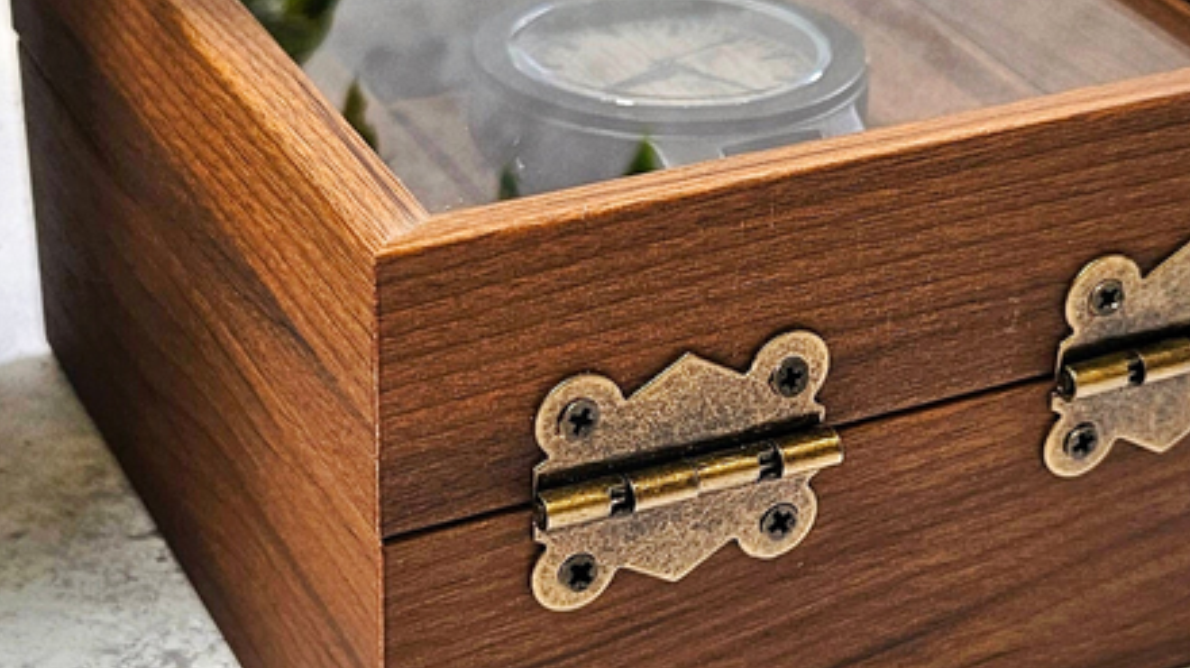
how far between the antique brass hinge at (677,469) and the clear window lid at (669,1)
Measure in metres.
About 0.078 meters.

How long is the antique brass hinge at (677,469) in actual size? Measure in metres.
It measures roughly 0.031 meters.

